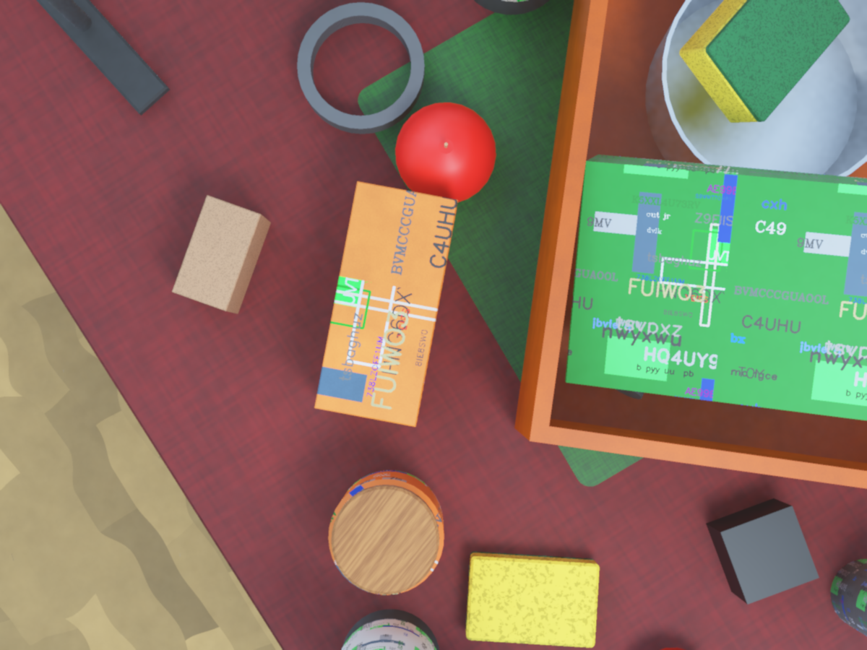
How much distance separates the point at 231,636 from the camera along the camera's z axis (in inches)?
67.78

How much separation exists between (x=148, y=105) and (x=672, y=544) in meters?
0.522

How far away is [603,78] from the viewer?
1.076m

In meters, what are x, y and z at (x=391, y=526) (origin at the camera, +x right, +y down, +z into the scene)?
(-0.029, 0.139, 0.965)

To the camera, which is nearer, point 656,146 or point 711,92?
point 711,92

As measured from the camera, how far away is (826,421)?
1069 millimetres

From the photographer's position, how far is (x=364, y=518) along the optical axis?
0.965 metres

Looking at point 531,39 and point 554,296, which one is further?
point 531,39

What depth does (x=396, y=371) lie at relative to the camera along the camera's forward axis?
981 millimetres

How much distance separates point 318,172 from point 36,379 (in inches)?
31.02

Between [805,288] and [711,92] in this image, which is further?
[711,92]

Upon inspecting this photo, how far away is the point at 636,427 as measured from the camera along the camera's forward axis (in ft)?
3.508

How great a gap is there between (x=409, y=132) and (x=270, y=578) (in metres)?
0.354

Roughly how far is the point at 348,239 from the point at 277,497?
0.220m

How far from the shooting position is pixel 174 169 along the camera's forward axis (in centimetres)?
107.8

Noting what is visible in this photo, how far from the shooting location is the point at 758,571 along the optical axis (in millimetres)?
1014

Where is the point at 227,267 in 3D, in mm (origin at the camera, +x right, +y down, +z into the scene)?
(-149, -42, 1013)
